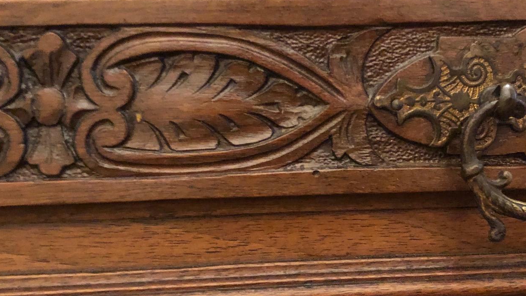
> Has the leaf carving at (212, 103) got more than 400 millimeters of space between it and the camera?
no
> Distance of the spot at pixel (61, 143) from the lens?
The z-distance from the camera to the spot at pixel (61, 143) is 237 millimeters.
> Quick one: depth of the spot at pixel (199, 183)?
The camera depth at the spot at pixel (199, 183) is 241 millimeters.
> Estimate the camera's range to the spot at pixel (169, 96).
Relative to the camera, the spot at pixel (169, 96) sits at a depth of 238 millimeters.
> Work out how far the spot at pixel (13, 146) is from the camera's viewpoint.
The camera's distance to the spot at pixel (13, 146) comes out to 234 millimeters.
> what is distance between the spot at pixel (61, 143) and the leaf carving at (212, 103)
The Euclidean distance from the spot at pixel (61, 143) to the leaf carving at (212, 103) measures 56 millimeters.
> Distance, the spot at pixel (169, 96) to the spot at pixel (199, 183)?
The actual distance between the spot at pixel (169, 96) and the spot at pixel (199, 183) is close to 34 millimeters.
